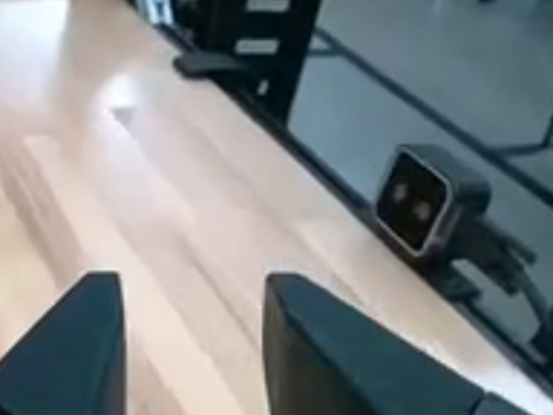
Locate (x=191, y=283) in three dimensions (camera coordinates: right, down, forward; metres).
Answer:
(-0.040, 0.035, 0.430)

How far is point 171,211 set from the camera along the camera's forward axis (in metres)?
0.482

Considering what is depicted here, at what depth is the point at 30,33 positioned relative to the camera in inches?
25.51

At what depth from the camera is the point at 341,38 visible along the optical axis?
11.109 feet

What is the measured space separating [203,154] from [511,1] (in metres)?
4.012

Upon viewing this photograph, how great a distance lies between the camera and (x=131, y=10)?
0.733 m

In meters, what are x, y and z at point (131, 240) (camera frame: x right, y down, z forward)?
(-0.071, 0.016, 0.449)

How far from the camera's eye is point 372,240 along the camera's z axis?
50.4 cm

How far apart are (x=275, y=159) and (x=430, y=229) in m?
0.116

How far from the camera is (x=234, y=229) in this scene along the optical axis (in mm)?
483

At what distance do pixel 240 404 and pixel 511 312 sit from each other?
16.3 cm

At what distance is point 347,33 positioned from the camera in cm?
347.9

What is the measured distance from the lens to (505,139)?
291.9cm

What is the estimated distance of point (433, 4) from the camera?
4.043 meters

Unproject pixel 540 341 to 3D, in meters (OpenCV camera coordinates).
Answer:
(0.118, 0.061, 0.462)
